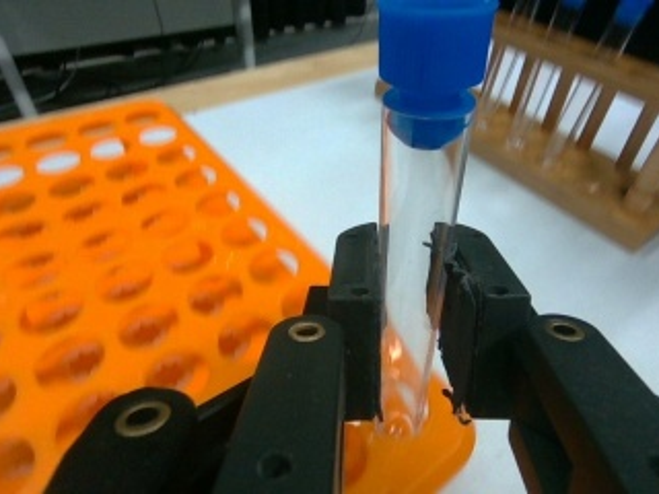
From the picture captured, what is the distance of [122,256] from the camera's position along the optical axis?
16.7cm

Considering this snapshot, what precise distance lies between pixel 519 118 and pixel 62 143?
0.912ft

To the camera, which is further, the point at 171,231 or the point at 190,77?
the point at 190,77

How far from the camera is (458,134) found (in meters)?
0.061

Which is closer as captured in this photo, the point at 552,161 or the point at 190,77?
the point at 552,161

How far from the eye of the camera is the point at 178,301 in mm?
152

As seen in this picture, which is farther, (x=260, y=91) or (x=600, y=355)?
(x=260, y=91)

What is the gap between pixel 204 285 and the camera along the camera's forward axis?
15.9 cm

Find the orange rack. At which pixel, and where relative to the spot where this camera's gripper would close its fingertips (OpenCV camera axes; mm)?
(85, 256), offset (-107, 1, 58)

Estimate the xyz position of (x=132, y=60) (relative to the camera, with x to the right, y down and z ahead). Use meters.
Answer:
(-0.835, -0.796, 1.975)

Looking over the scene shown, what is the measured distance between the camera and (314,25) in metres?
2.371

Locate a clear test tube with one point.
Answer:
(414, 237)

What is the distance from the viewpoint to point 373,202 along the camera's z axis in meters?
0.274

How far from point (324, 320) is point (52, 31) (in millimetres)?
1697

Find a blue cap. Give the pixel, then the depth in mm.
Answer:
(433, 56), 54 mm

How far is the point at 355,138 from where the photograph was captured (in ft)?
1.085

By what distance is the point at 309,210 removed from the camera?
0.876ft

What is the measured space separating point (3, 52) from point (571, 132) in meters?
1.564

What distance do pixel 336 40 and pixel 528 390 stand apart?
2519mm

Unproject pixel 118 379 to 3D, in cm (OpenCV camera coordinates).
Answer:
(-5.9, 3.8, 13.1)
